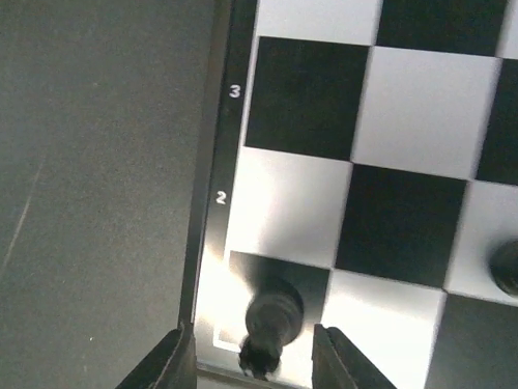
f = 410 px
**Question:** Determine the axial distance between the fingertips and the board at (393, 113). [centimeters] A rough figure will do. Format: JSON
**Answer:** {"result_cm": 4}

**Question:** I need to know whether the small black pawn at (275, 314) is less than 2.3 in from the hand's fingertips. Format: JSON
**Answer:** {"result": true}

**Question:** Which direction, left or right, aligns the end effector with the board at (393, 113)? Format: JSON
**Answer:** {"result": "right"}

